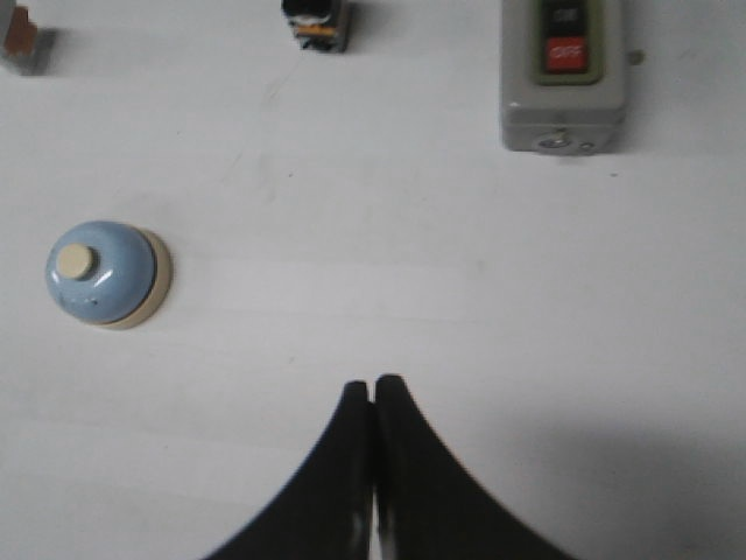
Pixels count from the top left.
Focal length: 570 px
Q: Check whether the blue dome at [112, 285] measures more than 0.03 m from side to side. True or false?
A: True
Q: Estimate the camera's range to the blue dome at [112, 285].
A: 0.308 m
